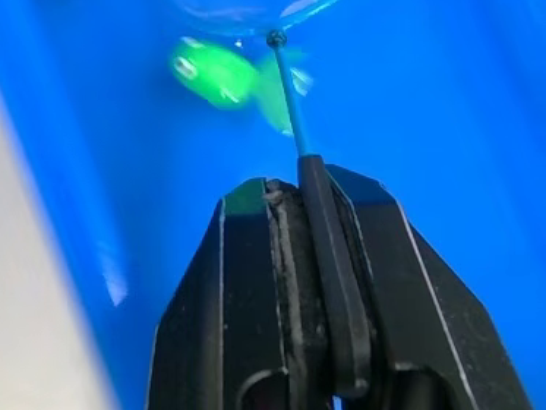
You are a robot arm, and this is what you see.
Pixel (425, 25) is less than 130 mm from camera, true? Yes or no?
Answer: No
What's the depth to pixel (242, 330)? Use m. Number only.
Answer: 0.061
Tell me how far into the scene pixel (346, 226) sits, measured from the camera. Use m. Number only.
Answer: 0.074
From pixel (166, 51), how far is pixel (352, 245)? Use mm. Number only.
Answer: 112
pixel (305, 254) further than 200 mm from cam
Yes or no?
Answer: No
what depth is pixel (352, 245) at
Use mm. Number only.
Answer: 71
